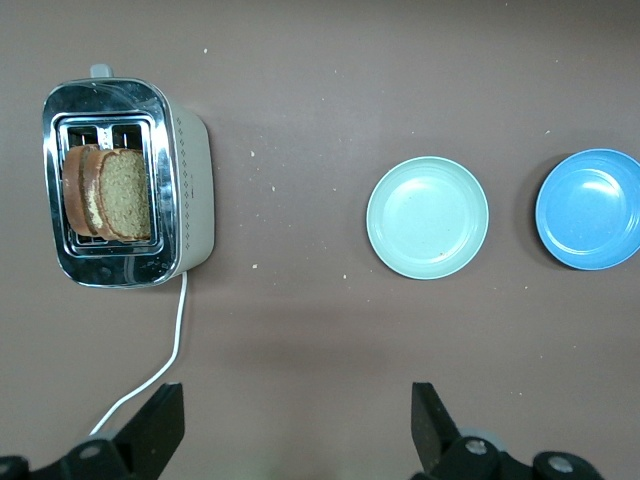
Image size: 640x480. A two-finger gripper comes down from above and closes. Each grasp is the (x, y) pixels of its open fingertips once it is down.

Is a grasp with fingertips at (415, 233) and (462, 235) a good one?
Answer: No

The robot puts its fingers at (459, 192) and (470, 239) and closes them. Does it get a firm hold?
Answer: No

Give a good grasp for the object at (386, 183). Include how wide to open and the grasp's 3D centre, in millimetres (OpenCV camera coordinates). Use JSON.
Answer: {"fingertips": [[439, 218], [490, 211]], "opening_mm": 86, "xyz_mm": [236, -49, 643]}

